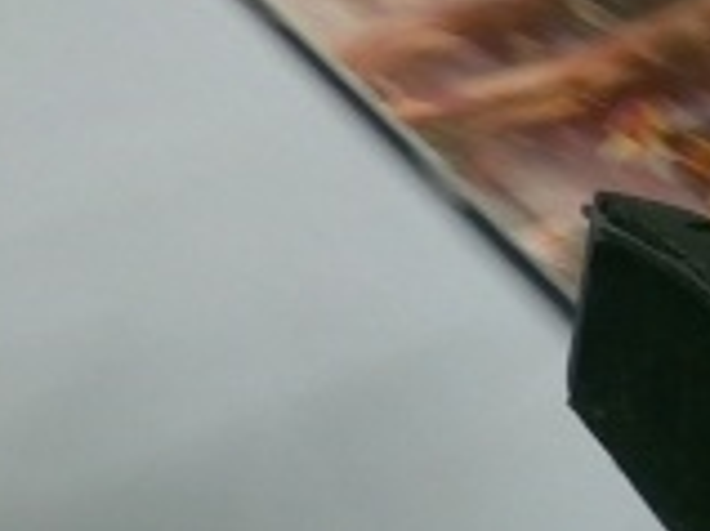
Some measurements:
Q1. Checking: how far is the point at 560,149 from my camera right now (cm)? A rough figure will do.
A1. Somewhere near 22 centimeters.

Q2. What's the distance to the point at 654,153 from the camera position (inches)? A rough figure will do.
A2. Estimated at 9 inches.

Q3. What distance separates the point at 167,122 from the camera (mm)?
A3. Roughly 210 millimeters.

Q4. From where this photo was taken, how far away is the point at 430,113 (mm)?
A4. Depth: 220 millimeters.

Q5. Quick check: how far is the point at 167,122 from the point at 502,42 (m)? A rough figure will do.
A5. Roughly 0.08 meters in a straight line.

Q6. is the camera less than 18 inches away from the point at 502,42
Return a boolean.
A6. true

